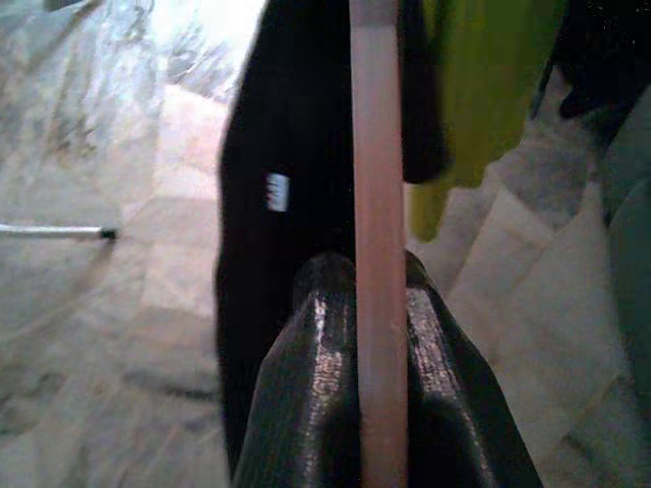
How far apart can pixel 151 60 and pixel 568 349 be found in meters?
1.298

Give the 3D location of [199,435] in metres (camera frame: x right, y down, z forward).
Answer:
(-0.226, 0.352, 0.735)

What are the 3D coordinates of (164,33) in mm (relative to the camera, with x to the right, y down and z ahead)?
(-499, -633, 1268)

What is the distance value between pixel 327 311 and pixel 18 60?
1575 millimetres

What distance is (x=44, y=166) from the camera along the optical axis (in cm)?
102.9

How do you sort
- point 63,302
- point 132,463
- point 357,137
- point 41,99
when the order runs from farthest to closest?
point 41,99, point 63,302, point 132,463, point 357,137

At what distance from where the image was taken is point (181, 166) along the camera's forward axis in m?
1.010

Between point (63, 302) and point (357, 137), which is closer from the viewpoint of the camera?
point (357, 137)

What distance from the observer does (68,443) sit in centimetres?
76.6

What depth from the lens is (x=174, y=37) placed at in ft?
4.129

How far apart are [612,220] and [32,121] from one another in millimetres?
1408

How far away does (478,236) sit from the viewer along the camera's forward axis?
89.1 cm

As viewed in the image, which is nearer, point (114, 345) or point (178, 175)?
point (114, 345)

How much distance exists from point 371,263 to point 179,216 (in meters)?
0.944

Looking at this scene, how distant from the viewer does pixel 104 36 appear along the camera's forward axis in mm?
1269

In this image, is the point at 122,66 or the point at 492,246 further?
the point at 122,66

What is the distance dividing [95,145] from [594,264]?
1.200 metres

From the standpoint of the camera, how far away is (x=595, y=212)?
0.891 m

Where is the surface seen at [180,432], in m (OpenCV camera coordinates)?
(-0.263, 0.351, 0.743)

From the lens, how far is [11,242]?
3.046ft

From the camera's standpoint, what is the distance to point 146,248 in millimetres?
905

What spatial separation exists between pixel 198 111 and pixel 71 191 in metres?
0.371

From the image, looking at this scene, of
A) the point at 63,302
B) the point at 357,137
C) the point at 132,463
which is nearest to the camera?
the point at 357,137
